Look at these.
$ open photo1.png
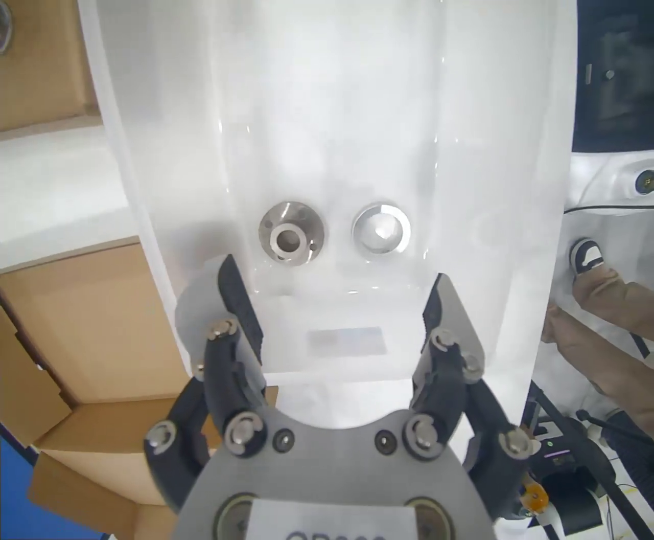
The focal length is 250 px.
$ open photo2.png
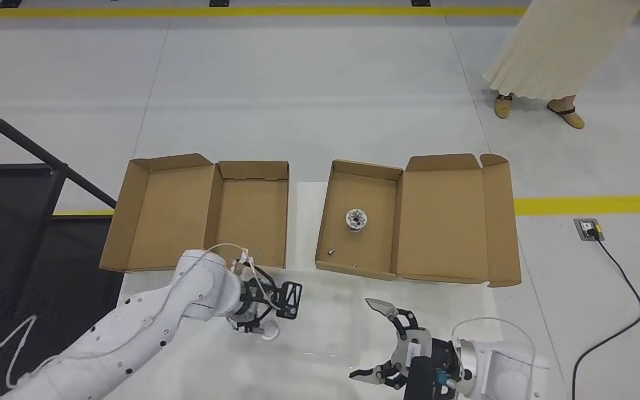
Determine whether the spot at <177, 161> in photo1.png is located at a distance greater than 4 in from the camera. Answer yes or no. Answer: Yes.
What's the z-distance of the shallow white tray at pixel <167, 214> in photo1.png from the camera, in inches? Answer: About 6 in.
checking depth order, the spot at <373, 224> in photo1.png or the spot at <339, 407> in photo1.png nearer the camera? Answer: The spot at <373, 224> in photo1.png.
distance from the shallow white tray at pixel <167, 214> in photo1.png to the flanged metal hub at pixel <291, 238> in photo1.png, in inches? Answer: About 3 in.
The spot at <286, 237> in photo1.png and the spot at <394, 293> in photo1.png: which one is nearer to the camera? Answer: The spot at <286, 237> in photo1.png.
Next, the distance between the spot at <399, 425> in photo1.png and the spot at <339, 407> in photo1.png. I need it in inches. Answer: About 12 in.
